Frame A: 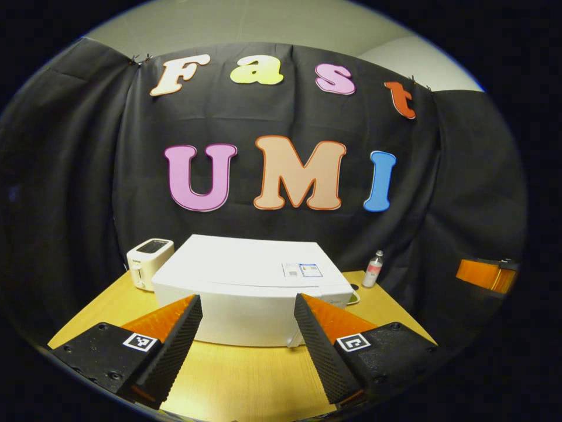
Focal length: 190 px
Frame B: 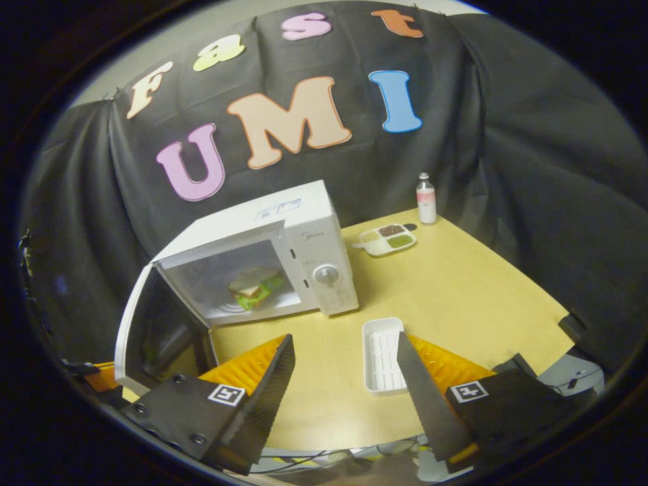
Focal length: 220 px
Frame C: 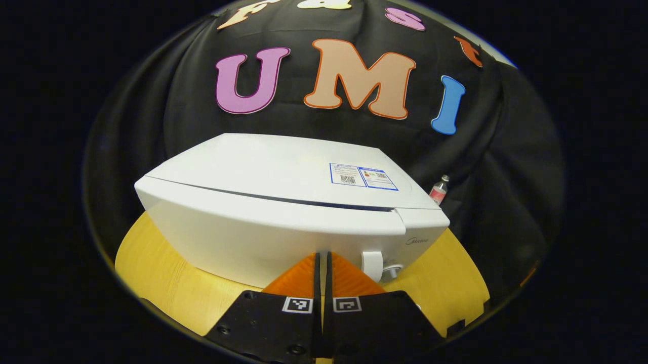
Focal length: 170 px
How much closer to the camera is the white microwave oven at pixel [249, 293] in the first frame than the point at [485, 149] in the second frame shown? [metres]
0.350 m
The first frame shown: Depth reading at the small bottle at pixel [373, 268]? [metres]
0.665 m
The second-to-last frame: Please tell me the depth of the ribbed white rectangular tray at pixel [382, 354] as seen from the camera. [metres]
0.308 m
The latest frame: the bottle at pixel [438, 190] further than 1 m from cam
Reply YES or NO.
NO
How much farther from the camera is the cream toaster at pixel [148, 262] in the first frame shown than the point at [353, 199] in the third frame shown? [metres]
0.326 m
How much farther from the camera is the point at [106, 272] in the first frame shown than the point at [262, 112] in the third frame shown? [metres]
0.074 m
